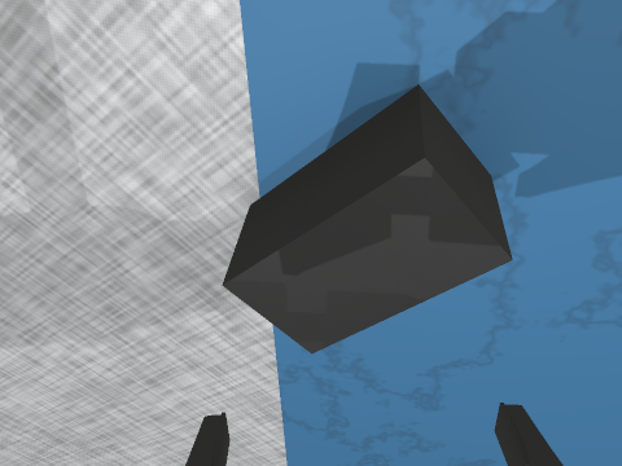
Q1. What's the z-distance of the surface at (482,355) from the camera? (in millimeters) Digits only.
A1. 250

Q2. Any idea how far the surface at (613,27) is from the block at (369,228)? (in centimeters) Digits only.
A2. 9.1

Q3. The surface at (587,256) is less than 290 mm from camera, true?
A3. Yes

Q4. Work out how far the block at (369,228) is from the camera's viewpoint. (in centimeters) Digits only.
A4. 15.0

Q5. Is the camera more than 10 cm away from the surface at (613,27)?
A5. Yes

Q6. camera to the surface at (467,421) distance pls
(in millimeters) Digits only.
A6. 289

